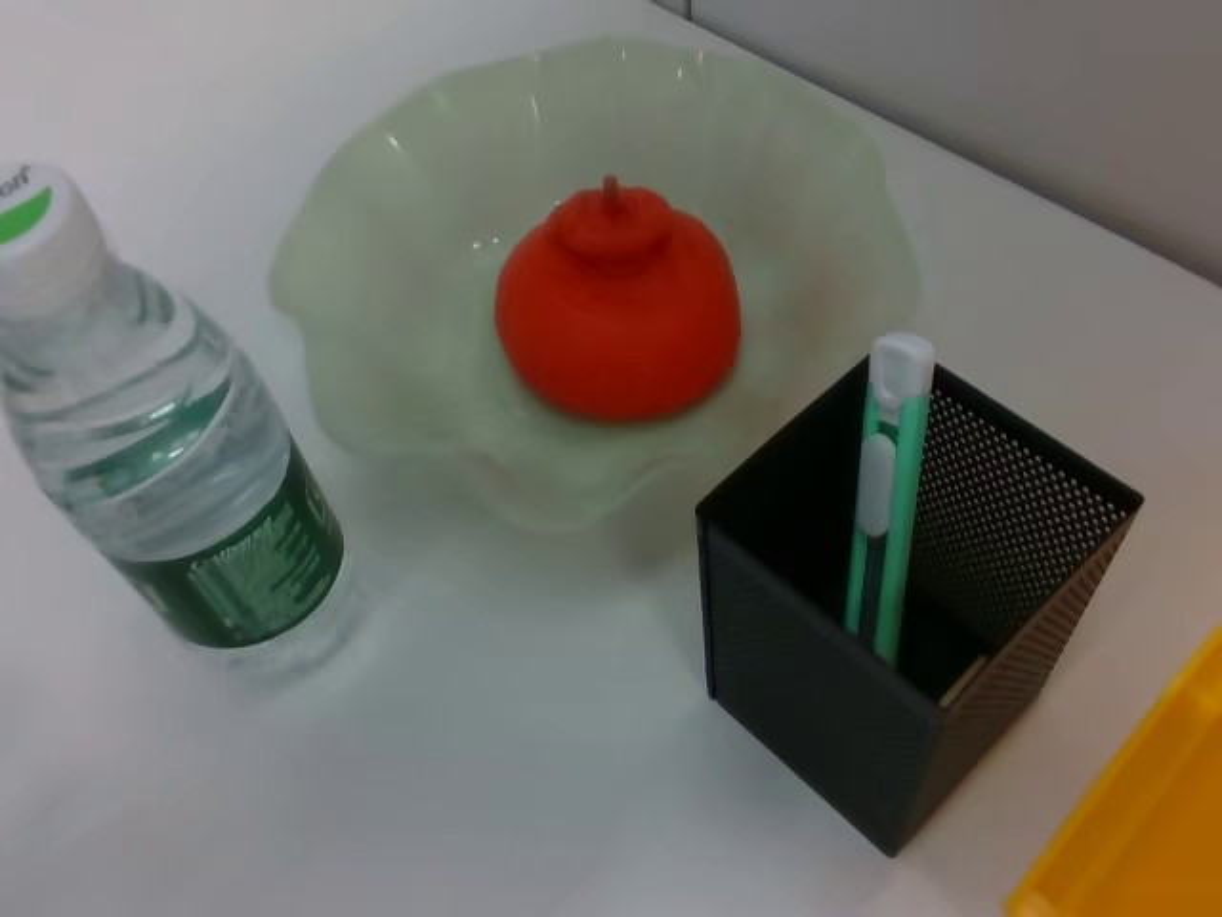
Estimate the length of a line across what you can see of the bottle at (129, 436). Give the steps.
Physical size ≈ 5.9 cm
Edge pixels: (56, 507), (232, 338)
Size in the image = √((232 − 56)² + (507 − 338)²) = 244 px
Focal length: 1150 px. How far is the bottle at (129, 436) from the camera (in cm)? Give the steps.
Depth = focal length × physical size / size in the image = 1150 × 5.9 / 244 = 27.8 cm
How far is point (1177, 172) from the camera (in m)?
0.426
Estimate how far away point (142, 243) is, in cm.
49.6
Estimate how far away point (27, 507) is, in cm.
42.1
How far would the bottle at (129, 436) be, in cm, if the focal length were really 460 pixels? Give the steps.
Depth = focal length × physical size / size in the image = 460 × 5.9 / 244 = 11.1 cm
